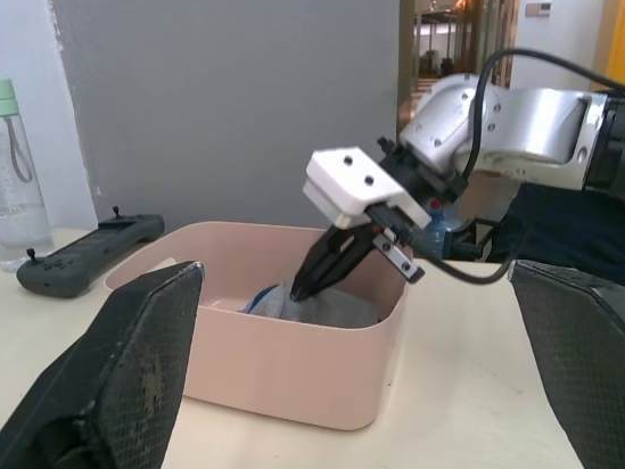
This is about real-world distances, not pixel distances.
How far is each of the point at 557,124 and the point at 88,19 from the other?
716mm

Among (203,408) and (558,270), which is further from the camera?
(203,408)

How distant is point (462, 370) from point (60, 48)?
0.771 meters

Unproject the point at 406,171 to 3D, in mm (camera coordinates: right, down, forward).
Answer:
(69, -47, 334)

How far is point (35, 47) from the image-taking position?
2.304 ft

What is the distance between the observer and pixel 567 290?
7.8 cm

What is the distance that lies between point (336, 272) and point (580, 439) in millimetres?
283

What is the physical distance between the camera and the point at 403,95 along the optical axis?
659mm

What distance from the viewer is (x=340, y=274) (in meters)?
0.361

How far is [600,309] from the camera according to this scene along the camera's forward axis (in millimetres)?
71

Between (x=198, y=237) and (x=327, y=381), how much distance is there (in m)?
0.232

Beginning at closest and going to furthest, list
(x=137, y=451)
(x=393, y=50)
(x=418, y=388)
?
(x=137, y=451)
(x=418, y=388)
(x=393, y=50)

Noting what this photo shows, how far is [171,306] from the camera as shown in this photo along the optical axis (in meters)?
0.081

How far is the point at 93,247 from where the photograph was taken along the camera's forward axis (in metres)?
0.607

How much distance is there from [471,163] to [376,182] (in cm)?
8.9

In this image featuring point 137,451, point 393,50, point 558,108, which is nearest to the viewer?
point 137,451

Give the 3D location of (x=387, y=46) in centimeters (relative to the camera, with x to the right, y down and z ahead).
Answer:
(10.4, -26.4, 63.2)

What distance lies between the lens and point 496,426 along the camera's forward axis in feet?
1.067

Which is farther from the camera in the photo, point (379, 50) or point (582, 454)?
point (379, 50)

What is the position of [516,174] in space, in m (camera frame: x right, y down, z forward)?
(0.145, -0.043, 0.323)

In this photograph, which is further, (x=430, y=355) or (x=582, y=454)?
(x=430, y=355)

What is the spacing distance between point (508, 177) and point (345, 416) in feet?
0.683

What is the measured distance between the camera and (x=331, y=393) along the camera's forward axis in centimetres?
31.1
